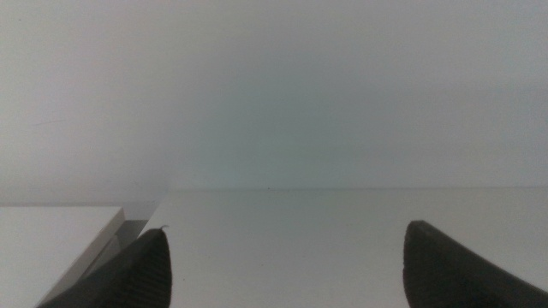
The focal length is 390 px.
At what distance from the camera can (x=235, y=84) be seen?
23.89 inches

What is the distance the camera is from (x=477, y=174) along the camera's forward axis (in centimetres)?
64.6

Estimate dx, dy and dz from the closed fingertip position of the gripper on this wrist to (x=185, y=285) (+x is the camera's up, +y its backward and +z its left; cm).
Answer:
(-11.7, -32.0, 10.4)

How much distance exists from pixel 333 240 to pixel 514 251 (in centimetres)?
22.1

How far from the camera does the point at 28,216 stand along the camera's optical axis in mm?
601

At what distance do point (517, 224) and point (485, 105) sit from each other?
184 millimetres

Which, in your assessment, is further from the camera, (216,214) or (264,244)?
(216,214)

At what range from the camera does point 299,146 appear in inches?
25.18

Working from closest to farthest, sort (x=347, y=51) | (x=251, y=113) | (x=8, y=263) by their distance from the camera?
(x=8, y=263)
(x=347, y=51)
(x=251, y=113)

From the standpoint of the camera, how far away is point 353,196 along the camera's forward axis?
2.090 ft

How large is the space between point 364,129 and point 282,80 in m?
0.15

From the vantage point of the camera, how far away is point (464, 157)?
25.02 inches

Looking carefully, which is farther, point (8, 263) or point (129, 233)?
point (129, 233)

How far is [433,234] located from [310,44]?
0.51 meters

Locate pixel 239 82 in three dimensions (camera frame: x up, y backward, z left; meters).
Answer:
(0.112, -0.605, 0.054)

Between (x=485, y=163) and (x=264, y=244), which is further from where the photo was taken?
(x=485, y=163)

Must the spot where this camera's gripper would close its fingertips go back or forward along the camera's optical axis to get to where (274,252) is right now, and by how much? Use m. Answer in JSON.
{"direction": "forward", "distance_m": 0.374}

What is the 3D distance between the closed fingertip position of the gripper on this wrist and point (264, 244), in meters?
0.40

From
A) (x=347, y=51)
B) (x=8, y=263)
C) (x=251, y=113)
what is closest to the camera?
(x=8, y=263)

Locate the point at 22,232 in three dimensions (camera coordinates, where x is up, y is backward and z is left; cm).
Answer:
(-11.2, -55.7, 35.9)

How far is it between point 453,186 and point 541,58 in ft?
0.76

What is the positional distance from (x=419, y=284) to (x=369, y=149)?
0.54 m

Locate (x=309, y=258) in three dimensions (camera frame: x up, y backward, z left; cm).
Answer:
(-12.9, -48.0, -4.4)

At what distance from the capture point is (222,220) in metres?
0.58

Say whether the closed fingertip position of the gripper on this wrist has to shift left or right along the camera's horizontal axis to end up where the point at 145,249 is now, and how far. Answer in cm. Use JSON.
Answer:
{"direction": "left", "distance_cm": 3.8}

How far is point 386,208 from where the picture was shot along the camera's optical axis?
59.7 cm

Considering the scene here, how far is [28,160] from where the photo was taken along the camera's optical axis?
0.67 meters
